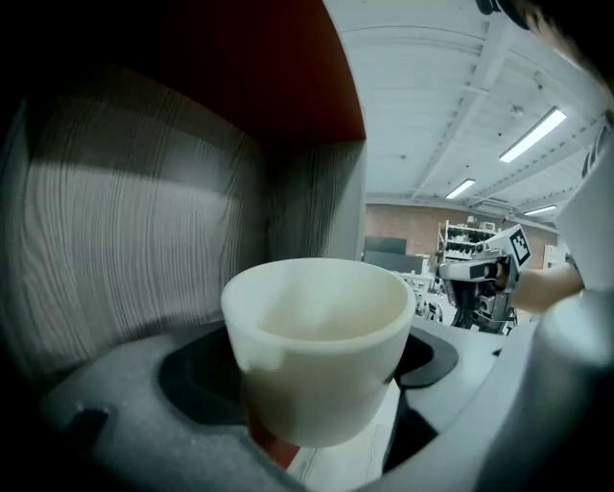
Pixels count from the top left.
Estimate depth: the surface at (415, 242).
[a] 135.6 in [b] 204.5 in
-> a
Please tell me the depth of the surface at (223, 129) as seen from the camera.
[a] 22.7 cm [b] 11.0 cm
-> b
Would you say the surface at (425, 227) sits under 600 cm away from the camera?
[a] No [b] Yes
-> b
